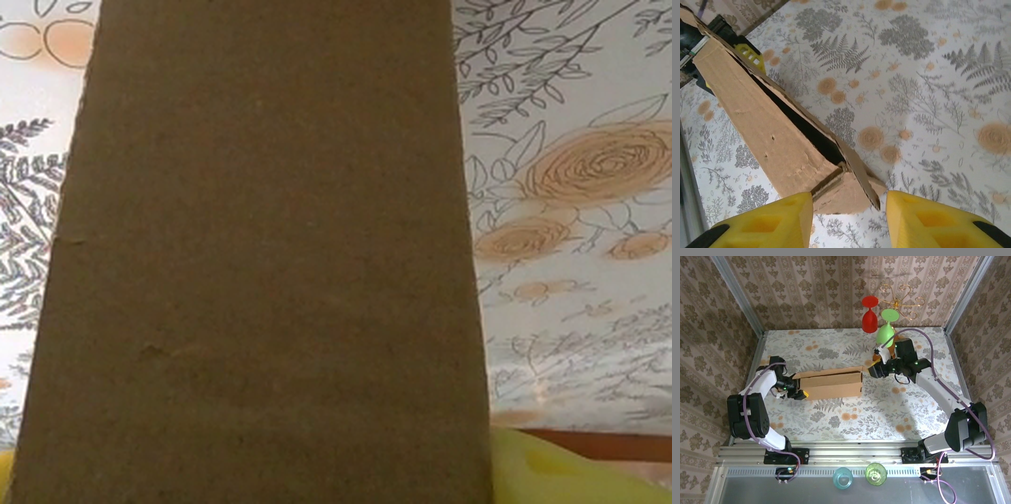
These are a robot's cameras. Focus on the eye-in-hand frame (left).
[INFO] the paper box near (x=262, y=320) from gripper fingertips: 2.4 centimeters
